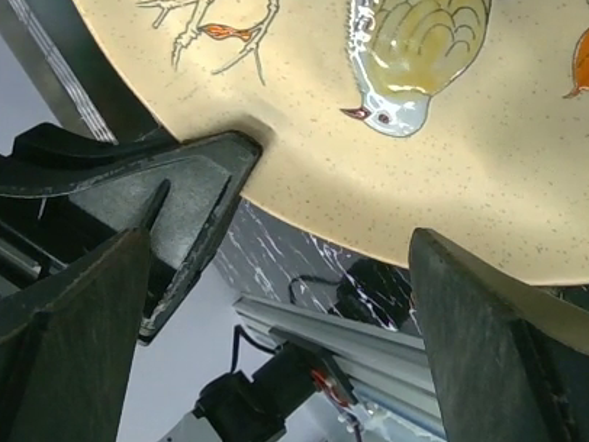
How far must I translate sideways so my jaws align with the beige plate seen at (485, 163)? In inches, please. No need to be exact. Write numbers in words. -> two inches right
